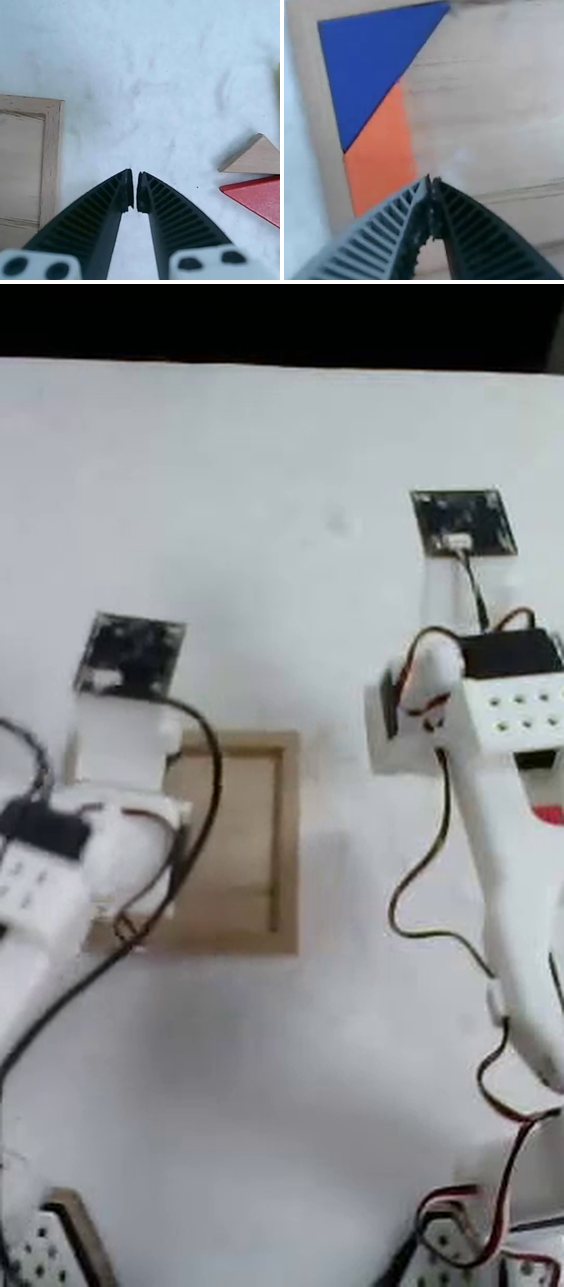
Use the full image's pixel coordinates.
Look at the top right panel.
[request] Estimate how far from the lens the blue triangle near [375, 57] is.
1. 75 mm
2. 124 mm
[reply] 2
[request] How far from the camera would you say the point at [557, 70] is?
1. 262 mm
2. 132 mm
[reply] 2
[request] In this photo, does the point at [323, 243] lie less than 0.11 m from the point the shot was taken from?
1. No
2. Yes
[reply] 1
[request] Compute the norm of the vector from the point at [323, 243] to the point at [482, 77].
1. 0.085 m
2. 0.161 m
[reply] 1
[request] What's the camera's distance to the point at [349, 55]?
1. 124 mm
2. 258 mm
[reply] 1
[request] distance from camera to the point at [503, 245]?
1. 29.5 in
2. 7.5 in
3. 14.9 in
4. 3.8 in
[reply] 4
